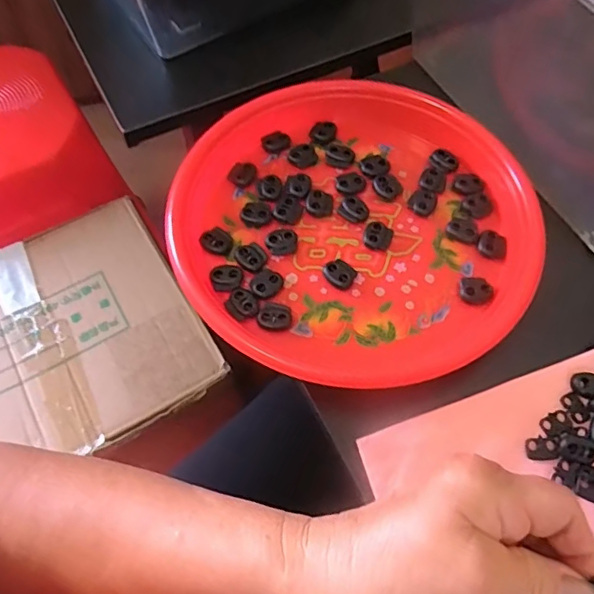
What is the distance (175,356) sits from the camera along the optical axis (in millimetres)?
605

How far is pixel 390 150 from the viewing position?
40.9 centimetres

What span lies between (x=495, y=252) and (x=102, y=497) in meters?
0.28

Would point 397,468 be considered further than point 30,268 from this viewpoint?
No

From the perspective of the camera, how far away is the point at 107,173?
0.86m

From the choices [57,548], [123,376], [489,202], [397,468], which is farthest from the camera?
[123,376]

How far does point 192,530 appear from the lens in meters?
0.25

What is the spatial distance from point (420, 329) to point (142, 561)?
0.664 ft

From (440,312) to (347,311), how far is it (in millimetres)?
60

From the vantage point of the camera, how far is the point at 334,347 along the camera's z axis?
1.079 ft

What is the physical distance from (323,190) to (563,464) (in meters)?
0.23

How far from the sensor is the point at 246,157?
400mm

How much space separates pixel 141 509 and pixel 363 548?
0.11 meters

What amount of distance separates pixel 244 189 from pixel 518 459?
0.25 m

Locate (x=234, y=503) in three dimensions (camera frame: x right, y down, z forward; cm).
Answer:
(-3.0, 9.9, 25.7)

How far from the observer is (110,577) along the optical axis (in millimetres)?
252

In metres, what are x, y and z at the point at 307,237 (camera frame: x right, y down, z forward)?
(0.007, -0.041, 0.367)

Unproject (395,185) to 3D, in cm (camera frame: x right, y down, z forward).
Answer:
(7.0, -8.0, 38.4)

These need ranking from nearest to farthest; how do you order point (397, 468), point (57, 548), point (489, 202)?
point (57, 548), point (397, 468), point (489, 202)

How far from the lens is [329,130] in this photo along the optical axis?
0.41 m

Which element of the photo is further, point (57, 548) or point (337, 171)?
point (337, 171)

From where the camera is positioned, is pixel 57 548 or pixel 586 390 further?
pixel 586 390

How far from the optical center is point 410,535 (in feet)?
0.69
